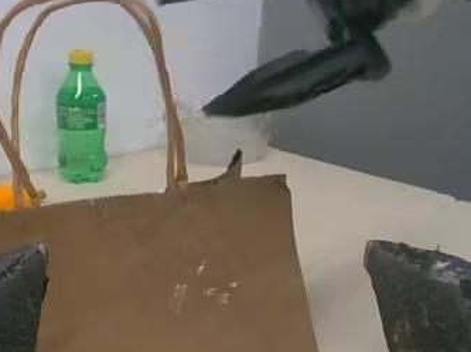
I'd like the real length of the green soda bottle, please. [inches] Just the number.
6.3

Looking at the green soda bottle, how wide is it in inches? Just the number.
2.2

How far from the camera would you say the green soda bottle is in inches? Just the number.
27.7

